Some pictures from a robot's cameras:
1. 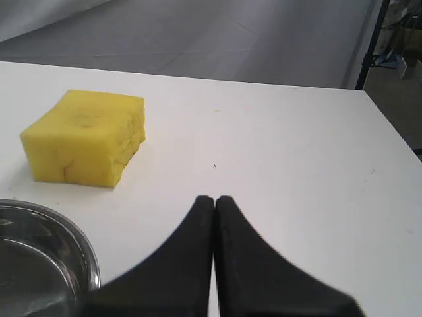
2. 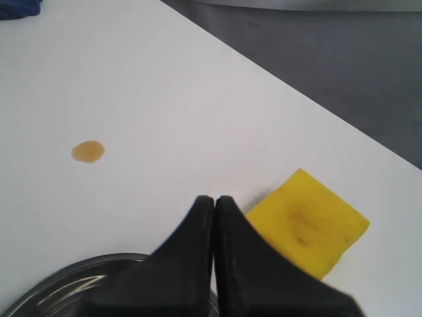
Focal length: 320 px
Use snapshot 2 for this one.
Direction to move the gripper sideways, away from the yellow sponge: left.
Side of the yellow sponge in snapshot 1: left.
